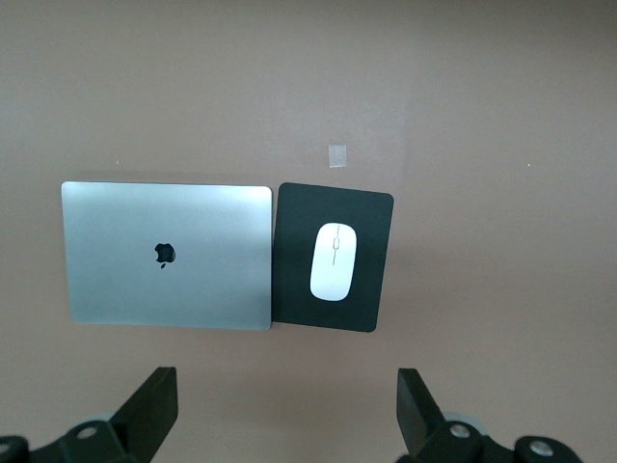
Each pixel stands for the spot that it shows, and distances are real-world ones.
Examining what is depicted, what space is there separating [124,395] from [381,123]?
0.57 meters

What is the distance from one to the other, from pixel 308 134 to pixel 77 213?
0.35 metres

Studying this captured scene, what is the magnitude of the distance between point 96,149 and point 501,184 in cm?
57.6

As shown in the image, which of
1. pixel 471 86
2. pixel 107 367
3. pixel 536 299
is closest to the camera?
pixel 471 86

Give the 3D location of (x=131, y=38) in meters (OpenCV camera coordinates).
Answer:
(-0.246, -0.270, 0.505)

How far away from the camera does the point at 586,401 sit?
1.852 ft

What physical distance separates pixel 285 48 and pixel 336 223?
0.25 metres

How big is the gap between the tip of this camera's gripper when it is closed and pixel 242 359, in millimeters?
437

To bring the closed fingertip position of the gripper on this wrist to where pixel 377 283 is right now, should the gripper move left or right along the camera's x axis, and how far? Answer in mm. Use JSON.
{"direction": "right", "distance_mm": 106}

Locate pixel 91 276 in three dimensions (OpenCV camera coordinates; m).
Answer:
(-0.327, 0.060, 0.550)

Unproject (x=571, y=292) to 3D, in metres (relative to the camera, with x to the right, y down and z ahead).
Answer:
(0.379, 0.083, 0.540)

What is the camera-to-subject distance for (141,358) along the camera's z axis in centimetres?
57.6

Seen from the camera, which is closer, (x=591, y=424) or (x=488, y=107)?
(x=488, y=107)

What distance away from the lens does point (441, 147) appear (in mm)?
515

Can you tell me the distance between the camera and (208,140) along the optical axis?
52.3cm

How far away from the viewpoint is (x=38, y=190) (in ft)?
1.78

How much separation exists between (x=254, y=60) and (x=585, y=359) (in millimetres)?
648

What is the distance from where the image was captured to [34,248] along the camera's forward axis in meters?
0.56

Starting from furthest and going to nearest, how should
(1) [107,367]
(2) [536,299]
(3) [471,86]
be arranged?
(1) [107,367] → (2) [536,299] → (3) [471,86]

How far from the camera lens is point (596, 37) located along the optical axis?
487 mm

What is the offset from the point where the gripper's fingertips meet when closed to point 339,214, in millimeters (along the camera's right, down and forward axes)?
(50, -92, 367)

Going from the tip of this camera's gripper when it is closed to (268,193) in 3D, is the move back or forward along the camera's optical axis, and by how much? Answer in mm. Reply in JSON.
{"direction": "forward", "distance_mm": 355}

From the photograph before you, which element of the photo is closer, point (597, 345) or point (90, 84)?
point (90, 84)

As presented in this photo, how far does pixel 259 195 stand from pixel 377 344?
0.925 feet

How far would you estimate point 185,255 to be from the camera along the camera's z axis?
538 mm

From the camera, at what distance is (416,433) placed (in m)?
0.12

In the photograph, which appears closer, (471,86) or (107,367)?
(471,86)
